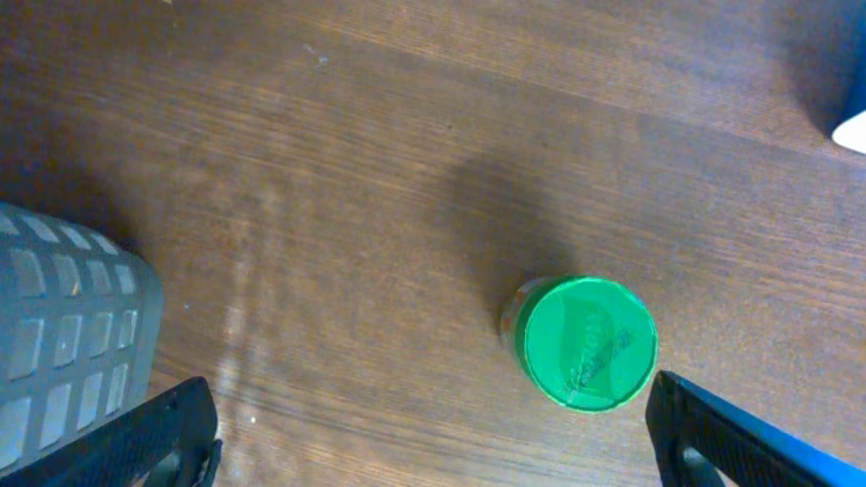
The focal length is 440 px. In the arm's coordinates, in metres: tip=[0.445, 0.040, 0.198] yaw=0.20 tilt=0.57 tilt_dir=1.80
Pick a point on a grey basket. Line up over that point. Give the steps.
Grey basket: pixel (79, 288)
Going straight down, the gripper lands at: (439, 327)
Error right in the picture ≈ -0.174 m
Error up in the picture ≈ 0.024 m
Picture right, in the arm's axes = (cos(yaw), sin(yaw)) = (cos(0.20), sin(0.20)) = (0.980, 0.199)
Picture up, in the arm's axes = (-sin(yaw), cos(yaw)) = (-0.199, 0.980)
Move = error right · picture right + error up · picture up = -0.174 · (0.980, 0.199) + 0.024 · (-0.199, 0.980) = (-0.175, -0.011) m
Target = tip + move = (0.445, 0.040) + (-0.175, -0.011) = (0.270, 0.029) m
Distance to move = √((-0.175)² + (-0.011)²) = 0.175 m
Already lined up (within 0.02 m)? 0.175 ≥ 0.02, so no
